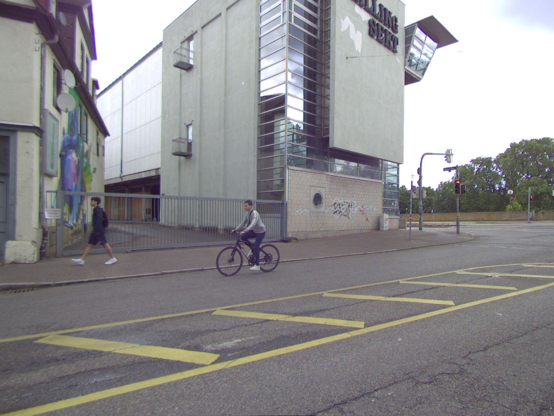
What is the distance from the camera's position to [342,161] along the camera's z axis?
20976 mm

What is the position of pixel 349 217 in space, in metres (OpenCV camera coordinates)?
(4.61, 0.59, 21.47)

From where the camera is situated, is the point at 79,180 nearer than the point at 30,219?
No

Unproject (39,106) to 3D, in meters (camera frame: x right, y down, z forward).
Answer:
(-7.03, -2.90, 10.36)

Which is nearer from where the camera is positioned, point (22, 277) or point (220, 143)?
point (22, 277)

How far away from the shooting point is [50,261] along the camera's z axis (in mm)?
9498

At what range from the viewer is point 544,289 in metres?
6.26

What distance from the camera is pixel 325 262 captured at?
9.86 m

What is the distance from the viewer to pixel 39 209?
405 inches

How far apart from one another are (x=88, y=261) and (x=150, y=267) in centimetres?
194

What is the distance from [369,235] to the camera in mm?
18155

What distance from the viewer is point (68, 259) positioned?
32.8 ft

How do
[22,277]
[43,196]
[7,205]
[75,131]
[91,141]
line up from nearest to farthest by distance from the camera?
[22,277], [7,205], [43,196], [75,131], [91,141]

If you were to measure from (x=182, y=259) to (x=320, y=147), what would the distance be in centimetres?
1161

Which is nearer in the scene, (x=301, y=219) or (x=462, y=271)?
(x=462, y=271)

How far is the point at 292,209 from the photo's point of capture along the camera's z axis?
17946 millimetres

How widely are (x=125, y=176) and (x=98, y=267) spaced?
3159 cm

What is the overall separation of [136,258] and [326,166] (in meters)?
12.5

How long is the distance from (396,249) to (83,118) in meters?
16.5

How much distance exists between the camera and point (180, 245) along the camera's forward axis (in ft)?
44.7

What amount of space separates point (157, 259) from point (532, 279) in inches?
376

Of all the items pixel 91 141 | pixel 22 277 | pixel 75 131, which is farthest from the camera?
pixel 91 141

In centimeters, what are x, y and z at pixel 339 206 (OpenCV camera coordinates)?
(385, -10, 2076)
